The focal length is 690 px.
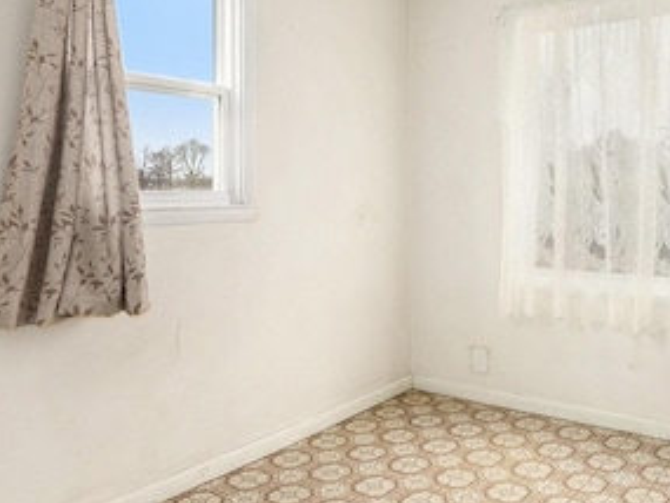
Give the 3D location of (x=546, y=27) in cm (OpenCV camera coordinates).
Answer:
(103, -109, 319)

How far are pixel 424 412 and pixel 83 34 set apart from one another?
232 centimetres

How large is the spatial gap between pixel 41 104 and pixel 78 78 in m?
0.13

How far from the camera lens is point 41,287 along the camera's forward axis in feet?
7.43

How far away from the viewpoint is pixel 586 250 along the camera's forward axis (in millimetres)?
3139

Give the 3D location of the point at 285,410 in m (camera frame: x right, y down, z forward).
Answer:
(-0.19, 0.69, 3.22)

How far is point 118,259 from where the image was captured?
234 cm

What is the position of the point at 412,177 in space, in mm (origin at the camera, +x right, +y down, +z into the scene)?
(446, -419, 3840)

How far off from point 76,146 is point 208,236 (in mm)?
729

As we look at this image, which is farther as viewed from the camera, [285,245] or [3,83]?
[285,245]

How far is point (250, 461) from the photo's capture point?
10.0ft

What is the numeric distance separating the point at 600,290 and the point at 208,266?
1.74 meters

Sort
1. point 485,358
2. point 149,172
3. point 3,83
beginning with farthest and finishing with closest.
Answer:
point 485,358 → point 149,172 → point 3,83

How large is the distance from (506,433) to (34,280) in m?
2.06

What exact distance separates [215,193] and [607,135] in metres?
1.75

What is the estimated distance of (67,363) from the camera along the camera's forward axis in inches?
96.9

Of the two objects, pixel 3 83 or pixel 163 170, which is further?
pixel 163 170

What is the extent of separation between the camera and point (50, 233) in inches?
88.5

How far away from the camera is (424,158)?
149 inches

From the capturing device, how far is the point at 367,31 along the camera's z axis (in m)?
3.51

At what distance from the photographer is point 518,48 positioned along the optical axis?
10.8ft

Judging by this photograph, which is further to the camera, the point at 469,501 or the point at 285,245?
the point at 285,245

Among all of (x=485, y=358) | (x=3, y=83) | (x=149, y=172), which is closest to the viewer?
(x=3, y=83)
